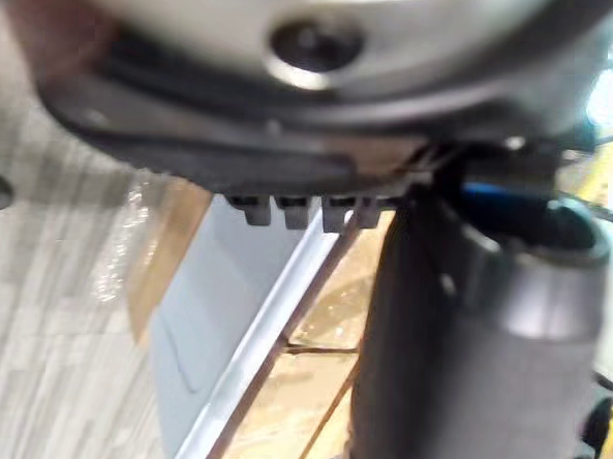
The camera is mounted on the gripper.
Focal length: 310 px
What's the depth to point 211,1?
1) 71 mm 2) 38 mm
2
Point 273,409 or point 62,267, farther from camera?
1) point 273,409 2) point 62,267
2
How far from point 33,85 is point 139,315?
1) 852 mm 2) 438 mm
1
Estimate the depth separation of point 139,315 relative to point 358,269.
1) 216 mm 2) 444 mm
2
